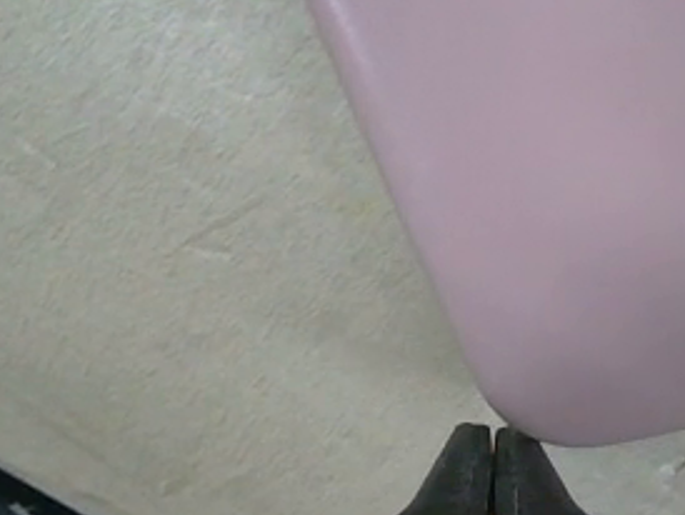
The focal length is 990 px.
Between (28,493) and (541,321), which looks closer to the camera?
(541,321)

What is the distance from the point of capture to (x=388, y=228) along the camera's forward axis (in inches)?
6.09

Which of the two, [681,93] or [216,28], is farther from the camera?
[216,28]

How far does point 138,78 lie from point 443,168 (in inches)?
2.09

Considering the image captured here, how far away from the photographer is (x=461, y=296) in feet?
0.441

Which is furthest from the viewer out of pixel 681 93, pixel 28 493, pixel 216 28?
pixel 28 493

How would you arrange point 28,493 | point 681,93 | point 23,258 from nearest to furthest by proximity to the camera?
point 681,93
point 23,258
point 28,493

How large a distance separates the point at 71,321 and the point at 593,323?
92mm

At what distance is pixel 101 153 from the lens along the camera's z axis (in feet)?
0.533

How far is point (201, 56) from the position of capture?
152 mm

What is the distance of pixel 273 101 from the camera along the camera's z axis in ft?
0.498

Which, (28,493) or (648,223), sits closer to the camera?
(648,223)

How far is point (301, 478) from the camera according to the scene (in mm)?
178

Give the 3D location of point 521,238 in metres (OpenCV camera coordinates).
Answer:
(0.024, -0.003, 0.130)

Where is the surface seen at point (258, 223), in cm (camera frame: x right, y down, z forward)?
(-1.3, -0.5, 16.0)

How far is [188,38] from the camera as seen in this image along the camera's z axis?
5.97 inches

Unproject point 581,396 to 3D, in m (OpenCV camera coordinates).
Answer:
(0.034, 0.019, 0.134)

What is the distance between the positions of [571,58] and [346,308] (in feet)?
0.196

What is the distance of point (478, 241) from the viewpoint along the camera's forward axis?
13.1 centimetres

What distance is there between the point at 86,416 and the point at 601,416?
96mm

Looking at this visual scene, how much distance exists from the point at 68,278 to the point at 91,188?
17mm

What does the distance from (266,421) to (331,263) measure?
0.110 feet

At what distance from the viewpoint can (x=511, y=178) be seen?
0.417 feet
